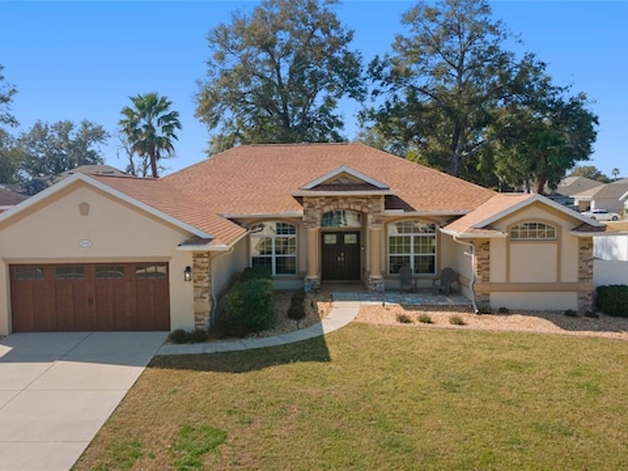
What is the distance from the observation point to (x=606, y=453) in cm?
762

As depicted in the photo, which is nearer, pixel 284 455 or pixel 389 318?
pixel 284 455

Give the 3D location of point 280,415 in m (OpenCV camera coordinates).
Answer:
(-0.58, 3.08, 8.46)

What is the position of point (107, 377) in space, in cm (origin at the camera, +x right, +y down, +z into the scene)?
(-431, 297, 1006)

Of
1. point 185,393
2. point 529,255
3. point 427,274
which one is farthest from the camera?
point 427,274

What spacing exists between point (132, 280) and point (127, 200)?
2.20 m

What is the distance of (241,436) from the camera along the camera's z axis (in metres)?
7.72

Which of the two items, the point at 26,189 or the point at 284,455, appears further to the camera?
the point at 26,189

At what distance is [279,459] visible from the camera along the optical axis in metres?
7.10

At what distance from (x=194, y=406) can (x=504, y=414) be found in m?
5.40

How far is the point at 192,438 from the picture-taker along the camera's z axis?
758 cm

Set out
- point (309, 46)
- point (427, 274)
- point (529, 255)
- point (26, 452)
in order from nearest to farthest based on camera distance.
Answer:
1. point (26, 452)
2. point (529, 255)
3. point (427, 274)
4. point (309, 46)

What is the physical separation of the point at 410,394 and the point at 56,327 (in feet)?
31.6

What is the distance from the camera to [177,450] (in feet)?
23.8

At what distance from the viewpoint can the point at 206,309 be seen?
13042 mm

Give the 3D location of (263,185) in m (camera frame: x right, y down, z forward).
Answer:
(-2.17, -2.15, 21.07)

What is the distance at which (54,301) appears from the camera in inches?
518

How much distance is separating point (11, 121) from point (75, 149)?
16.7m

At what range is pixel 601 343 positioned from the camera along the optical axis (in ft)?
43.7

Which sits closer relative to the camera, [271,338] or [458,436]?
[458,436]

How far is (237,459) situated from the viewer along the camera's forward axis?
278 inches

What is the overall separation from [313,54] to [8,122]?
30.8 metres

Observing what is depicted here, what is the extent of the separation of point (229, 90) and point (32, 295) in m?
28.4
